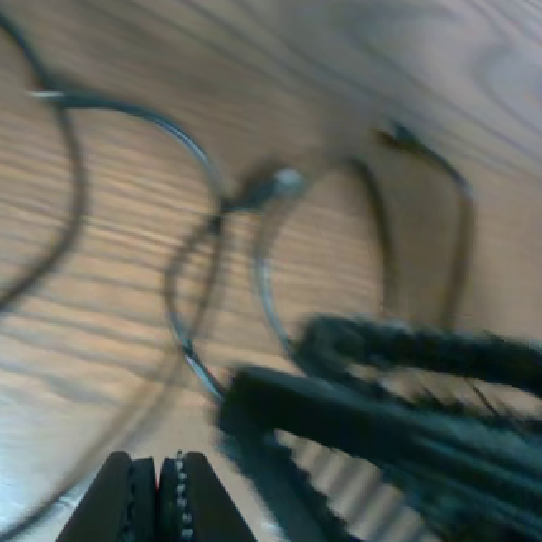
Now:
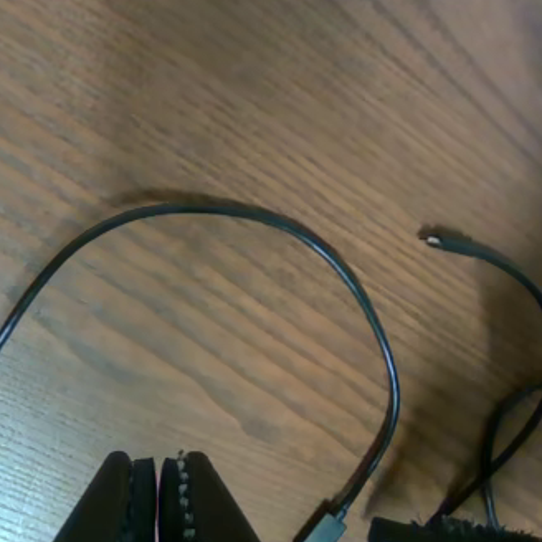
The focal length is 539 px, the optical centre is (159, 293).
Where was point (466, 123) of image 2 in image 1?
out of view
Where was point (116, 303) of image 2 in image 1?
out of view
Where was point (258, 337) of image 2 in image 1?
out of view
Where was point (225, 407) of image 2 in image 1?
out of view
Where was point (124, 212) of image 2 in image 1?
out of view
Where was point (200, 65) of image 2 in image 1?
out of view
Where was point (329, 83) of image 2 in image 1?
out of view
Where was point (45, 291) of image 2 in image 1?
out of view
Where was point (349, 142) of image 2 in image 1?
out of view
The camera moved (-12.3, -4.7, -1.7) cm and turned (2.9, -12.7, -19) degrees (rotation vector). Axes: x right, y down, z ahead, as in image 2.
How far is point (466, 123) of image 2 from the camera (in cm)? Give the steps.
In image 1: out of view, so can't triangulate
Estimated depth ~ 26.6 cm
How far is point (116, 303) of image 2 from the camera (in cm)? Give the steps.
In image 1: out of view, so can't triangulate
Estimated depth ~ 24.2 cm
